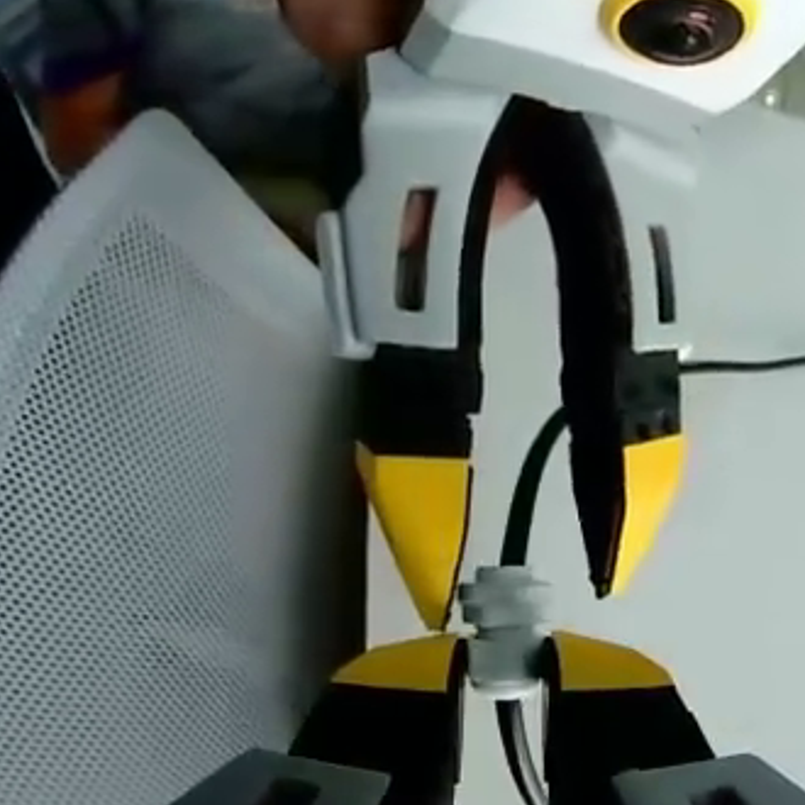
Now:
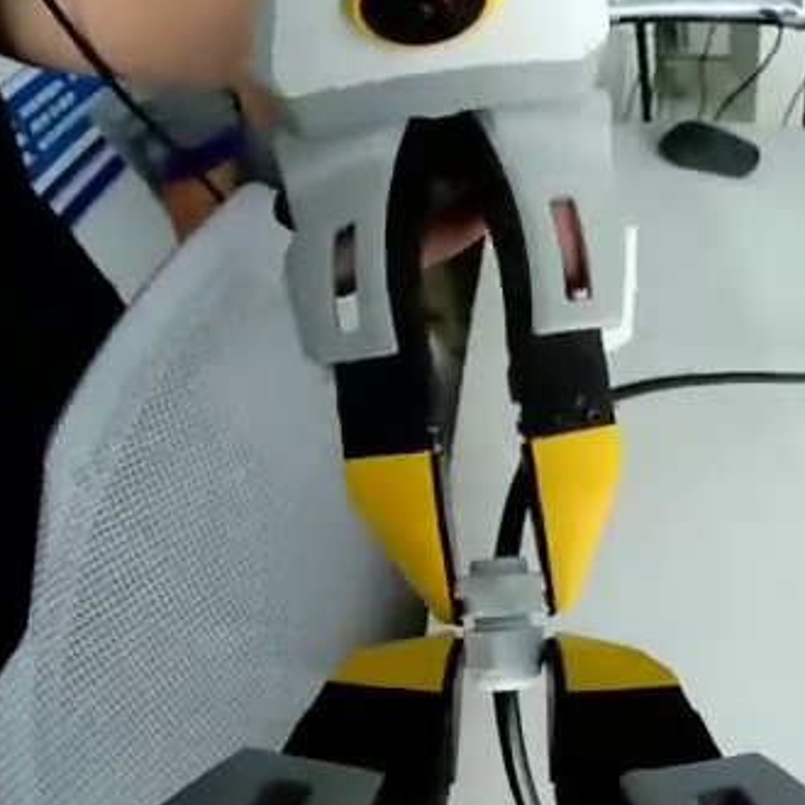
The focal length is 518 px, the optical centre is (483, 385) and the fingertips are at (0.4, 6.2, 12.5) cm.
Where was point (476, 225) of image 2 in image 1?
[526, 216]
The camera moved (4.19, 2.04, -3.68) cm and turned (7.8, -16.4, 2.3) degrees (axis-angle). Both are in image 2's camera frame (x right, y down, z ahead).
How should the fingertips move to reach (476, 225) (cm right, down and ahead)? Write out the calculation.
Same point in image 1: (526, 216)
Lens distortion: small
Without the rotation = (526, 216) rotated by (-7.8, 16.4, -2.3) degrees = (673, 279)
Parallax in x = 673 - 476 = 197 px
Pixels from centre = 673 - 483 = 190 px
Depth = (focal length * move right - pixels from centre * move ahead) / parallax = (518 * 4.19 - 190 * (-3.68)) / 197 = (2170.42 - (-699.2)) / 197 = 2869.62 / 197 = 14.6 cm
Right of the camera ~ -0.2 cm
Down from the camera ~ -4.7 cm
From the fingertips = (right, down, depth) - fingertips = (-0.2, -4.7, 14.6) - (0.4, 6.2, 12.5) = (-0.6, -10.9, 2.1) cm
Is that point where the fingertips would close? no
